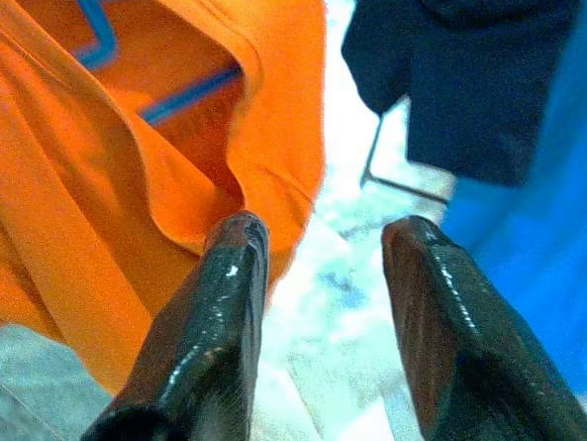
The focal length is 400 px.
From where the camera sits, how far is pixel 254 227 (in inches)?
3.41

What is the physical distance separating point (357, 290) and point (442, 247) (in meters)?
0.889

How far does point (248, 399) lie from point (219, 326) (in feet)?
0.059

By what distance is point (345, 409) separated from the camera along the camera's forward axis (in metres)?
0.762

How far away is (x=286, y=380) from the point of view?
2.599ft

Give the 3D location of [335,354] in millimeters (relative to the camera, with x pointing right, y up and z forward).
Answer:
(86, -276, 831)

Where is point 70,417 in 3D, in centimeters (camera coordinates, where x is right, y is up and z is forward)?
(-39.8, -35.2, 71.6)

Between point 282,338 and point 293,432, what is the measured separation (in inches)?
7.16

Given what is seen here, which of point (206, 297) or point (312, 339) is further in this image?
point (312, 339)

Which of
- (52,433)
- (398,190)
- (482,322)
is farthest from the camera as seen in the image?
(398,190)

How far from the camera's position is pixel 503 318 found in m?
0.061

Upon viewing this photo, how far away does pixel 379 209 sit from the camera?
115.1 cm

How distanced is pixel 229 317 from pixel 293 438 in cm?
76.4

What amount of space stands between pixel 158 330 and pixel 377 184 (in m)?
1.208

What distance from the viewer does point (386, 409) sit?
0.767 m

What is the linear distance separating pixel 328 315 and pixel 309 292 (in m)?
0.070

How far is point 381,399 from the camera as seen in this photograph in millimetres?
778

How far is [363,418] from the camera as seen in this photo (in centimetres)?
75.4

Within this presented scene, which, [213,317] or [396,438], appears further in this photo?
[396,438]

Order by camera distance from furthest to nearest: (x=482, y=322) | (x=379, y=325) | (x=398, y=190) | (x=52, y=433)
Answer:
(x=398, y=190), (x=379, y=325), (x=52, y=433), (x=482, y=322)

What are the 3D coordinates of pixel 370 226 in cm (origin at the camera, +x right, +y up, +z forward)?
(21.1, -1.6, 110.1)

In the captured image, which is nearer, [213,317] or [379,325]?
[213,317]

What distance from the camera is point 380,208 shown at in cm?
115.5
